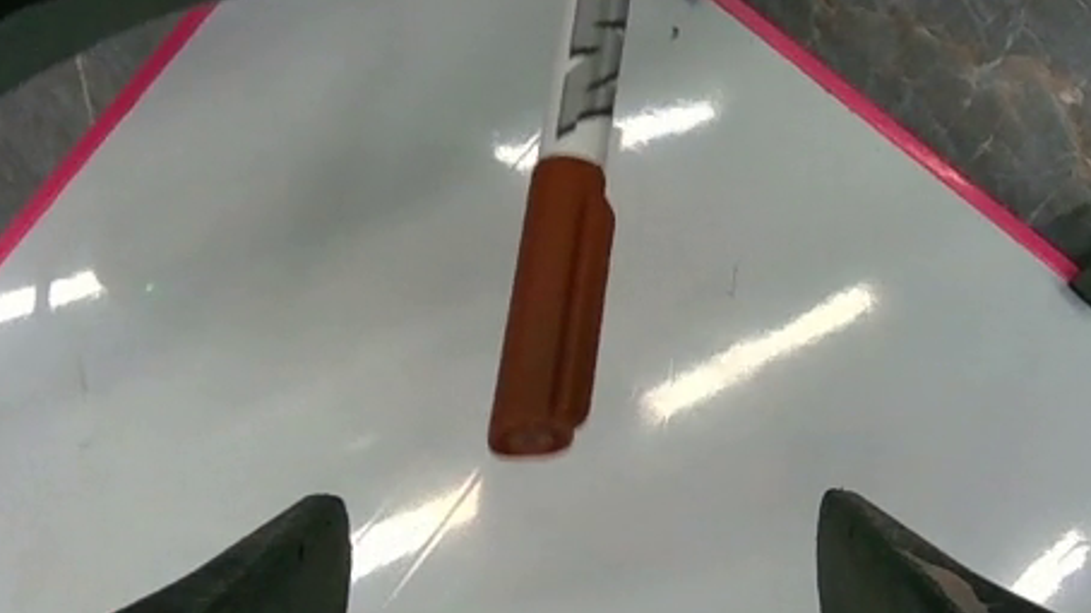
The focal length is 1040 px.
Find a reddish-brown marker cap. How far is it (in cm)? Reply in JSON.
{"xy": [565, 227], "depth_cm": 14.1}
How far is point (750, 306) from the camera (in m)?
0.316
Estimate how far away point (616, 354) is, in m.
0.315
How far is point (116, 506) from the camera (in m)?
0.312
